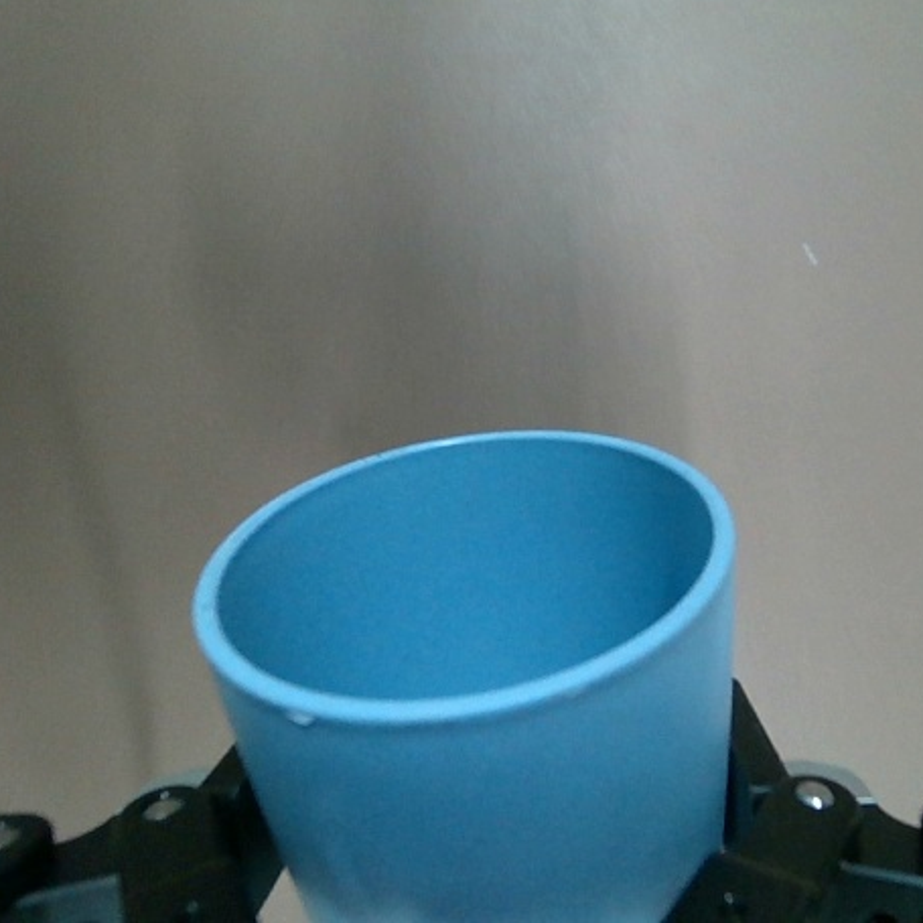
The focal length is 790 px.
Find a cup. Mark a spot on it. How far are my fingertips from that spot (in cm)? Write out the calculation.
Where the fingertips would meet: at (515, 725), depth ≈ 16.4 cm
Cup: at (465, 637), depth ≈ 16.2 cm
Forward = object depth - fingertip depth = 16.2 - 16.4 = -0.2 cm
Right of the fingertips ≈ -1.0 cm
Down from the fingertips ≈ -1.9 cm
Straight-line distance = √(forward² + right² + down²) = √((-0.2)² + (-1.0)² + (-1.9)²) = 2.2 cm
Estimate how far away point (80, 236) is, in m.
0.245
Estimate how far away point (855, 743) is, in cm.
24.3
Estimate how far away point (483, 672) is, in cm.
16.3
